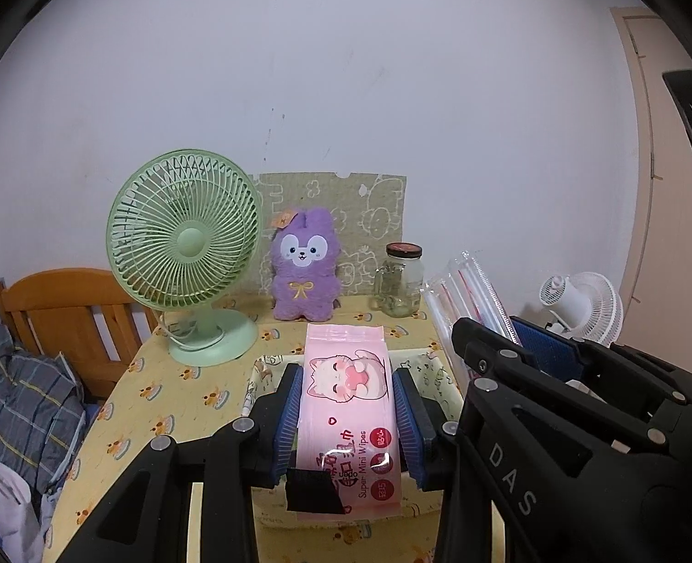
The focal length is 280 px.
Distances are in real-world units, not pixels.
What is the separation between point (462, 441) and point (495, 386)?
1.7cm

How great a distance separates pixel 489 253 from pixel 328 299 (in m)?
0.453

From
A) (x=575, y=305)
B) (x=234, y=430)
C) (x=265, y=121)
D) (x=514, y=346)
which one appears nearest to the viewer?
(x=234, y=430)

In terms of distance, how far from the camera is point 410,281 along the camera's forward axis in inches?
21.71

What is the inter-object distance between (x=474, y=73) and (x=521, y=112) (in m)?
0.172

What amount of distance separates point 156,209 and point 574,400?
382 millimetres

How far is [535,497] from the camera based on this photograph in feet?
0.099

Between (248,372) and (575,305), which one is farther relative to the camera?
(575,305)

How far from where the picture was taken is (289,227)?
0.549m

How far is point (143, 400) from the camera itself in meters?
0.308

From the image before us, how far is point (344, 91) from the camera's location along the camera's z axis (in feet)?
1.645

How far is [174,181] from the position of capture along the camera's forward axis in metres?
0.278

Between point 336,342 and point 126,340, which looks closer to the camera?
point 336,342

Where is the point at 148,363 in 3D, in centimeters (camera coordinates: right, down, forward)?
(-34.5, 13.6, 38.7)

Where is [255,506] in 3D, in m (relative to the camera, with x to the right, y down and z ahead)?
(-0.065, 0.158, 0.145)

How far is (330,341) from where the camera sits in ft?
0.426

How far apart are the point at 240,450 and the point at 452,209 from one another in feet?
2.208

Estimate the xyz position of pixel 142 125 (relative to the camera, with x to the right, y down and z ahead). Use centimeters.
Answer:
(-45.7, -36.2, 44.2)

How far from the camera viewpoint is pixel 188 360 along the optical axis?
0.401 meters

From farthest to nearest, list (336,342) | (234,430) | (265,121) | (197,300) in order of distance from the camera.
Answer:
1. (265,121)
2. (197,300)
3. (336,342)
4. (234,430)

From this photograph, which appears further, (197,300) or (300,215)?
(300,215)

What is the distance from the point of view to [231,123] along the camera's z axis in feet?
1.606

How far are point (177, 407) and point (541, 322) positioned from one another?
102.4cm
